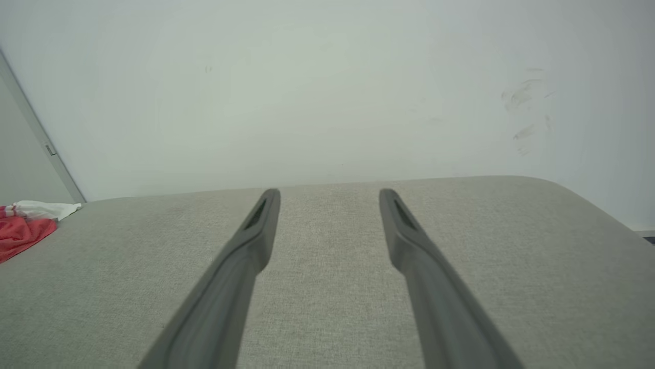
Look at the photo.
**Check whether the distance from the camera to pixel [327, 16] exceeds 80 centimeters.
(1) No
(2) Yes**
1

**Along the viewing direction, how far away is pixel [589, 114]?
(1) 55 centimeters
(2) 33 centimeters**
1

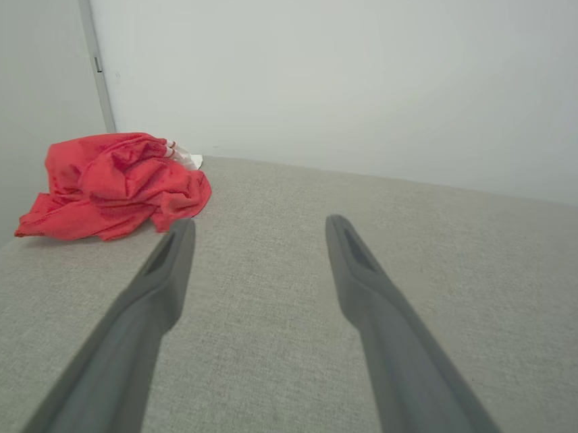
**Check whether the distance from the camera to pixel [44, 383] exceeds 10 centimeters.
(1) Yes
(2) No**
1

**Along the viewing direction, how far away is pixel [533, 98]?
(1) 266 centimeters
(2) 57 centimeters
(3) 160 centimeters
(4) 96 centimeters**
2

